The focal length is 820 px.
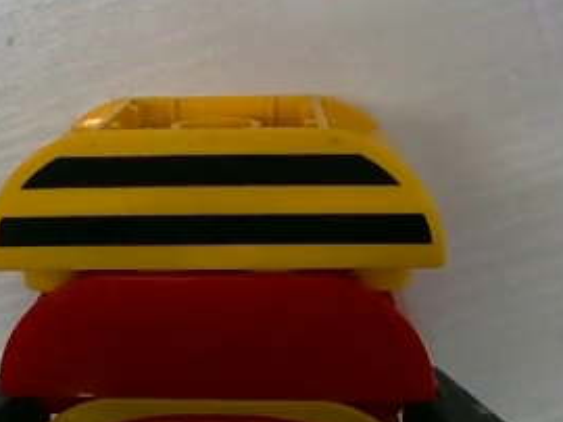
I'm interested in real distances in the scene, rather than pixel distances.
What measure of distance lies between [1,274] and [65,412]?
40 mm

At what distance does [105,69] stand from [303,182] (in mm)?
47

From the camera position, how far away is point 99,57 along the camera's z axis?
0.443 feet

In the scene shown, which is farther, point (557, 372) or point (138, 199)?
point (557, 372)

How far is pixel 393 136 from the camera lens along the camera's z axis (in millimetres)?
139

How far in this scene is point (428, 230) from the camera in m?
0.11

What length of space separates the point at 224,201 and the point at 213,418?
0.104 feet

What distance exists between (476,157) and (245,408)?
0.06 m

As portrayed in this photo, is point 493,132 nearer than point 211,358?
No

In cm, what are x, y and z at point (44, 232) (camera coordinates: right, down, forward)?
(-3.2, 0.3, 10.8)

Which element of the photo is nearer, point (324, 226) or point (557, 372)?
point (324, 226)

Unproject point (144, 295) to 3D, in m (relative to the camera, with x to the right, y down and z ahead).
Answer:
(-0.019, 0.012, 0.110)

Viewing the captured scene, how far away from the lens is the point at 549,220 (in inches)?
5.64

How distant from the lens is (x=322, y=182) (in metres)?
0.11

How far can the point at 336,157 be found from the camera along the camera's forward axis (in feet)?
0.35

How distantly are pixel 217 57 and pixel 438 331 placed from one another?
0.06 metres

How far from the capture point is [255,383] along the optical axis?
0.11 meters

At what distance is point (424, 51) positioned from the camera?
0.446 feet

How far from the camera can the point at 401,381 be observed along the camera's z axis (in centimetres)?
11.5

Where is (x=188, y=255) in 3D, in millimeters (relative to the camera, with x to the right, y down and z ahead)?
(-12, 6, 108)
